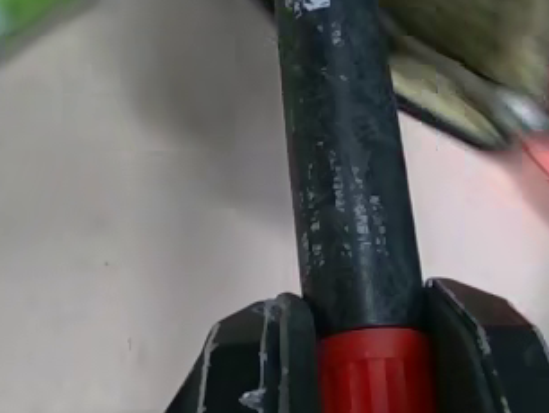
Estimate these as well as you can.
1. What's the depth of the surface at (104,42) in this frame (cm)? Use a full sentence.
The camera sees the surface at (104,42) at a depth of 19.5 cm.
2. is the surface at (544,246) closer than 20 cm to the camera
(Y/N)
N
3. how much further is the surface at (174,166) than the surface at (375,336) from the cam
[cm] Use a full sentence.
With the surface at (375,336) set to zero depth, the surface at (174,166) sits at 11.9 cm.
